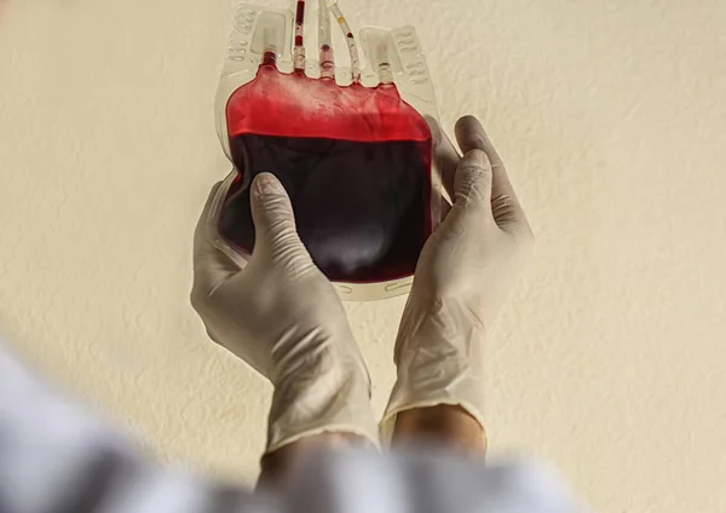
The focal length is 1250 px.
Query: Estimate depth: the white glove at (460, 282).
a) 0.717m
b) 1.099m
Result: a) 0.717m
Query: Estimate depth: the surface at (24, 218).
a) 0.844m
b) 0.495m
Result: a) 0.844m
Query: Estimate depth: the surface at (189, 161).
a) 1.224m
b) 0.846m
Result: b) 0.846m
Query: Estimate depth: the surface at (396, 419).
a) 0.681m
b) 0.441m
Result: a) 0.681m
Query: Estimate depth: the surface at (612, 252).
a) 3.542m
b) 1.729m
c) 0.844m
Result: c) 0.844m
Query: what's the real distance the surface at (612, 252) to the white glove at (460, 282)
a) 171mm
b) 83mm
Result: a) 171mm
